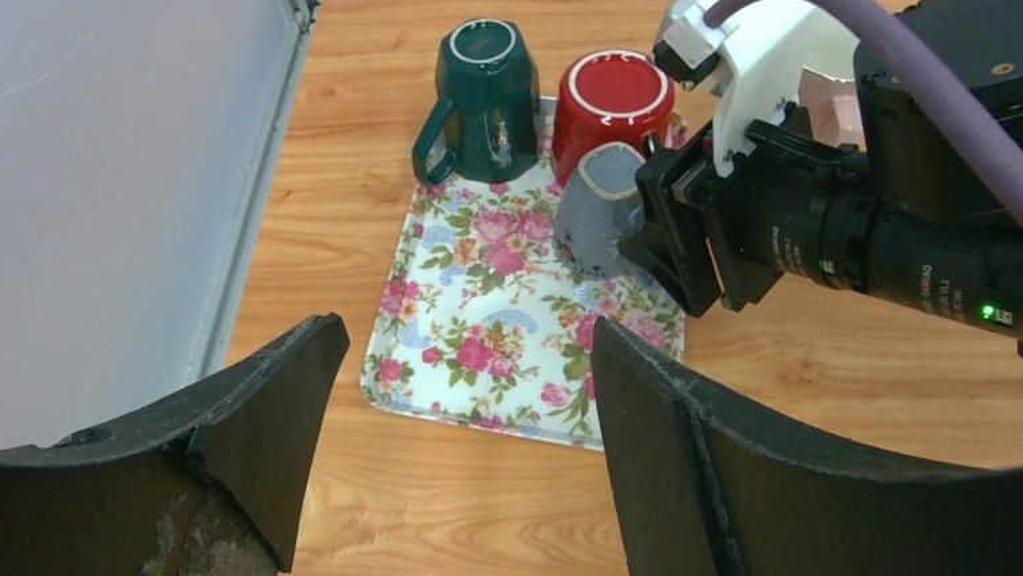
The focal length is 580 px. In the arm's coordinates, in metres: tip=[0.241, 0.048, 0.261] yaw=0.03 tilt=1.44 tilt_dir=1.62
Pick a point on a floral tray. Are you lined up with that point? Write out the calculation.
Floral tray: at (477, 358)
Going straight down, the gripper lands at: (506, 497)
Error right in the image: about -0.018 m
Error up in the image: about 0.093 m
Image right, in the arm's axes = (cos(yaw), sin(yaw)) = (cos(0.03), sin(0.03)) = (1.000, 0.030)
Image up, in the arm's axes = (-sin(yaw), cos(yaw)) = (-0.030, 1.000)
Move = error right * image right + error up * image up = -0.018 * (1.000, 0.030) + 0.093 * (-0.030, 1.000) = (-0.021, 0.092) m
Goal = tip + move = (0.241, 0.048) + (-0.021, 0.092) = (0.220, 0.140) m
Length of the move = sqrt((-0.021)^2 + 0.092^2) = 0.094 m
Lined up (within 0.02 m)? 0.094 >= 0.02, so no
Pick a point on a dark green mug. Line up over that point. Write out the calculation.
Dark green mug: at (485, 117)
Going straight down, the gripper lands at: (506, 497)
Error right in the image: about -0.004 m
Error up in the image: about 0.252 m
Image right, in the arm's axes = (cos(yaw), sin(yaw)) = (cos(0.03), sin(0.03)) = (1.000, 0.030)
Image up, in the arm's axes = (-sin(yaw), cos(yaw)) = (-0.030, 1.000)
Move = error right * image right + error up * image up = -0.004 * (1.000, 0.030) + 0.252 * (-0.030, 1.000) = (-0.012, 0.252) m
Goal = tip + move = (0.241, 0.048) + (-0.012, 0.252) = (0.229, 0.300) m
Length of the move = sqrt((-0.012)^2 + 0.252^2) = 0.252 m
Lined up to begin with (within 0.02 m)? 0.252 >= 0.02, so no
